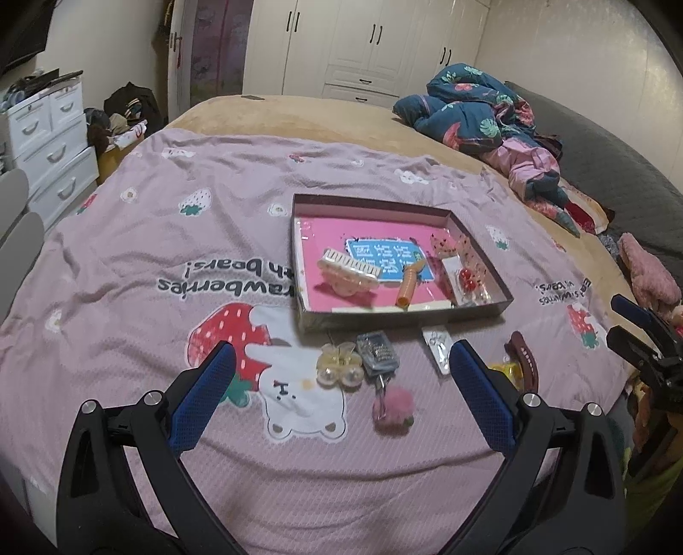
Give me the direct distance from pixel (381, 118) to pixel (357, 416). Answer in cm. Roughly 141.3 cm in a straight line.
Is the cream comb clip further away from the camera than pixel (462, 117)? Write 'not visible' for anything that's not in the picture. No.
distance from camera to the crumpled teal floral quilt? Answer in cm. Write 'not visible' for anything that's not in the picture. Approximately 96.0 cm.
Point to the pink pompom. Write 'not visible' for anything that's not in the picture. (393, 406)
